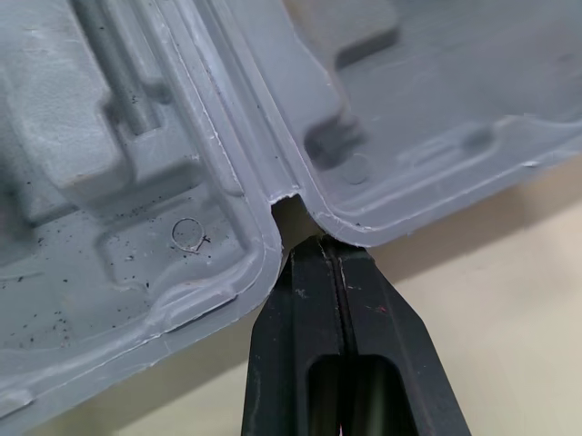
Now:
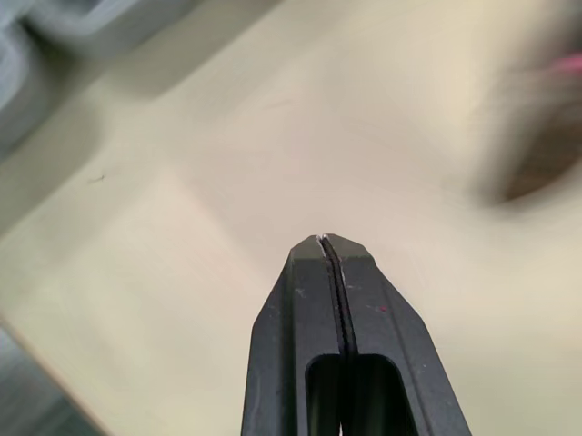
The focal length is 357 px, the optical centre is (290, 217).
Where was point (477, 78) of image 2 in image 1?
out of view
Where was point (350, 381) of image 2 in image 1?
on the gripper
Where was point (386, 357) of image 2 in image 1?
on the gripper
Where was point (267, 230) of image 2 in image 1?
out of view
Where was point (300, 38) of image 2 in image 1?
out of view
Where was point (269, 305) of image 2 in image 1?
on the gripper
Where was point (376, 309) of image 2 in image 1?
on the gripper
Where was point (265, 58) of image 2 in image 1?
out of view
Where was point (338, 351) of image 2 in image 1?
on the gripper
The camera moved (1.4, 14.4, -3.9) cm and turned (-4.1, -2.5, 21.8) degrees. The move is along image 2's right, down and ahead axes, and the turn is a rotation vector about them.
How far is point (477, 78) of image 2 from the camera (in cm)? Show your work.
Same point in image 1: out of view, so can't triangulate
Depth by eye: about 12.6 cm
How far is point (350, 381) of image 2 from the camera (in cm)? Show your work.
Same point in image 1: it moves with the camera, so can't triangulate
Depth by eye: about 6.1 cm
